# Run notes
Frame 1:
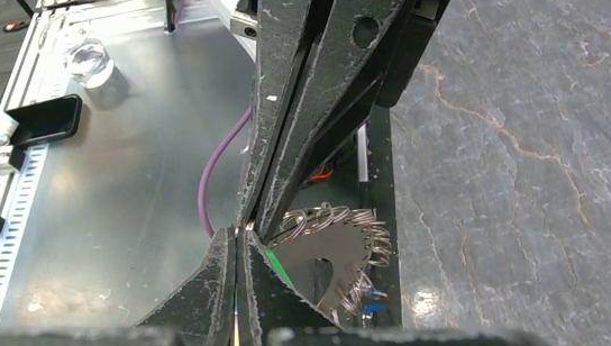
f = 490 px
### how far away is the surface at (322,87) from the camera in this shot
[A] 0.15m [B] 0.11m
[A]

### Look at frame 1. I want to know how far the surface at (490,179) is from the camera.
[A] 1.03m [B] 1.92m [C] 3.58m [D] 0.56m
[D]

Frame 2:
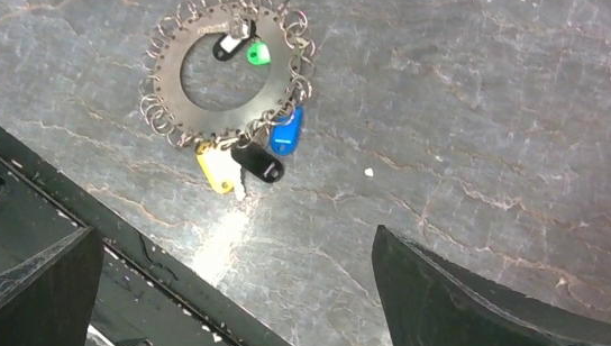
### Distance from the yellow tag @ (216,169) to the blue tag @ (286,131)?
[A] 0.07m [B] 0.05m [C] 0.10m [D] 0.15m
[A]

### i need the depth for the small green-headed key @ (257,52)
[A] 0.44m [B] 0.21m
[A]

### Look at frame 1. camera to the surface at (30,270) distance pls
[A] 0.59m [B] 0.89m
[A]

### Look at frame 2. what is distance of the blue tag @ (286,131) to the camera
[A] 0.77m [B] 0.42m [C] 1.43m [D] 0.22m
[B]

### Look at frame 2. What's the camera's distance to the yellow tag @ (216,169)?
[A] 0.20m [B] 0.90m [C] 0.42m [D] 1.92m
[C]

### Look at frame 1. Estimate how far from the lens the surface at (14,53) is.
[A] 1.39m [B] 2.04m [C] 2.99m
[B]

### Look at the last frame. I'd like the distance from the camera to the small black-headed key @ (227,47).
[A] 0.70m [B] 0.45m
[B]

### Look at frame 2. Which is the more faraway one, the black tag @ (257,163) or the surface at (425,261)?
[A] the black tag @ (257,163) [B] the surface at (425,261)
[A]

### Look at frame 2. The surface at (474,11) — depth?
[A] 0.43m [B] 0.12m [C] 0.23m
[A]

